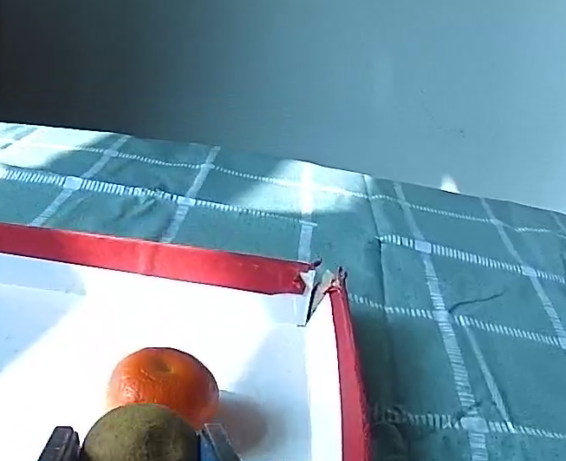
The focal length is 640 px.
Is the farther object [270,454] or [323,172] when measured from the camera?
[323,172]

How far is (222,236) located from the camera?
44.2 centimetres

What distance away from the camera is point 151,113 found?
1.21m

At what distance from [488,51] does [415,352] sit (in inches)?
30.98

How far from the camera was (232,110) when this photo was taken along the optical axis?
115.9cm

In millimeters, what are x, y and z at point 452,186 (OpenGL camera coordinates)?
(291, 77, -1079)

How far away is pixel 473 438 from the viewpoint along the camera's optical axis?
0.28m

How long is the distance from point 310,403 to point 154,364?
0.08 meters

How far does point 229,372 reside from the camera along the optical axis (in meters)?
0.30

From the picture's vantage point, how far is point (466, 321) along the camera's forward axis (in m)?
0.39

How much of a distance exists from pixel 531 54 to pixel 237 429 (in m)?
0.91

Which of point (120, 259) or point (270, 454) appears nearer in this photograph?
point (270, 454)

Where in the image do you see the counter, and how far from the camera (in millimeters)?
(534, 404), 318 millimeters

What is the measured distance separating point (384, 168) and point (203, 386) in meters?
0.91

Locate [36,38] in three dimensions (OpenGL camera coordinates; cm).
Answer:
(-48.5, 40.2, -122.0)

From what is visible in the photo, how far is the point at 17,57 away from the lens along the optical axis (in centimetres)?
125.0

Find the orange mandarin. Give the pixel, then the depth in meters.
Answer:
(165, 378), 0.234 meters

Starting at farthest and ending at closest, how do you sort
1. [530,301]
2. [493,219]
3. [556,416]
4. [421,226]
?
[493,219] → [421,226] → [530,301] → [556,416]

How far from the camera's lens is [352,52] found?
106.6cm
